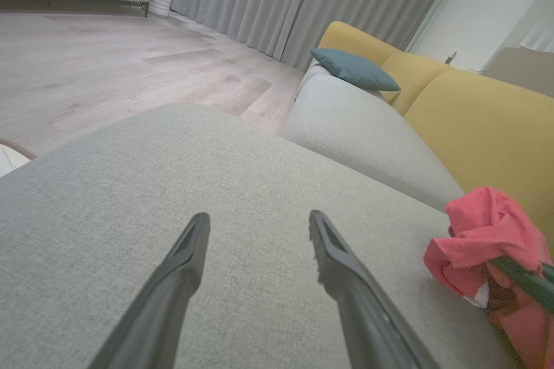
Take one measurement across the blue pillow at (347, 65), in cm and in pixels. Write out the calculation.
Actual span ≈ 64.5 cm
Endpoints: (312, 49), (399, 90)
Apparent span = √((399 - 312)² + (90 - 49)²) = 96 px
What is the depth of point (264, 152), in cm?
37.7
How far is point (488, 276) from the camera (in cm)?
24.7
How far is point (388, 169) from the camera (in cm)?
63.4
